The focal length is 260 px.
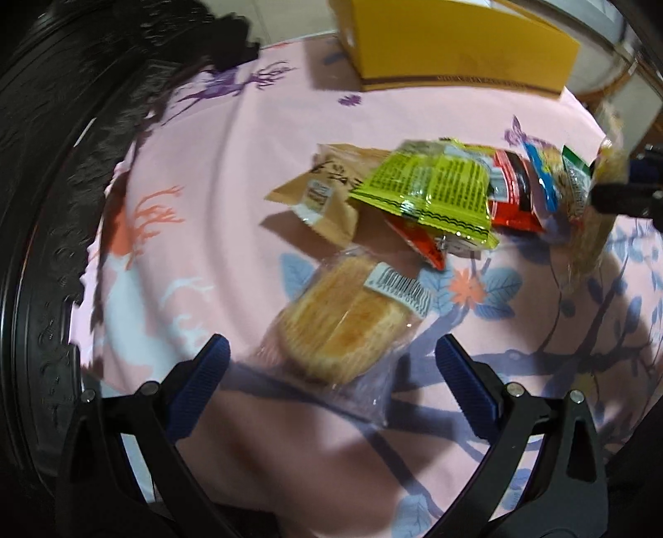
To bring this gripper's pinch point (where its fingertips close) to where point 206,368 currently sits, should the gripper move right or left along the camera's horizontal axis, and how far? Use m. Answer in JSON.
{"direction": "left", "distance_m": 0.049}

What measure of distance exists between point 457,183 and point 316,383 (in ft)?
0.443

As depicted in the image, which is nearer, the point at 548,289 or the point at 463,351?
the point at 463,351

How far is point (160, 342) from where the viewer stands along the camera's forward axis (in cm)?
16.8

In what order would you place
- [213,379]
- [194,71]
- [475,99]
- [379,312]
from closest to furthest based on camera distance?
[213,379], [379,312], [475,99], [194,71]

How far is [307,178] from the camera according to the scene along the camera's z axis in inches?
6.18

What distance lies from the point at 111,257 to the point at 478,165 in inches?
13.98

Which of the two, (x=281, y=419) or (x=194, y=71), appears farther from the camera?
(x=194, y=71)

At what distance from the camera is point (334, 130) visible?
0.224 m

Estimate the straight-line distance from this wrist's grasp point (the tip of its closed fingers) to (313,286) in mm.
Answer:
25

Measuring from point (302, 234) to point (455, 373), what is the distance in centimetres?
13.7

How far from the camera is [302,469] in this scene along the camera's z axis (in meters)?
0.123

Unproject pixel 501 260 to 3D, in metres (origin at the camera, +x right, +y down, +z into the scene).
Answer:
(0.121, -0.003, 0.153)

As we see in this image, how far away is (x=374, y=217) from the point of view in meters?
0.180

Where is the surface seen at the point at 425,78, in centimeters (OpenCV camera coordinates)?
(10.9, -21.4, 22.2)

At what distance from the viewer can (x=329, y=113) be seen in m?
0.237

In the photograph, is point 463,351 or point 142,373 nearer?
point 463,351

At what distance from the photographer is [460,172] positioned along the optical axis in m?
0.132

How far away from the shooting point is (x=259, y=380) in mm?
150

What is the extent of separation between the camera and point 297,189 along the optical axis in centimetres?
16.0

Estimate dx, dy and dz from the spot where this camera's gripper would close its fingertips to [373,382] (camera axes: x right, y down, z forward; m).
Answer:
(0.025, 0.037, 0.010)

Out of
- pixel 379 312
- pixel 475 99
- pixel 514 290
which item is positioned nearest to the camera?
pixel 379 312

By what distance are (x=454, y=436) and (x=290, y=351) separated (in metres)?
0.116

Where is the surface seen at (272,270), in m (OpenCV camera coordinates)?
(-0.042, 0.005, 0.179)

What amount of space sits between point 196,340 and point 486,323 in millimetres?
191

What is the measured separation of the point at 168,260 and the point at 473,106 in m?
0.346

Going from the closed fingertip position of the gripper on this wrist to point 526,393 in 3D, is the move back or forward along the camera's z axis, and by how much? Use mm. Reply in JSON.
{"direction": "back", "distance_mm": 73}
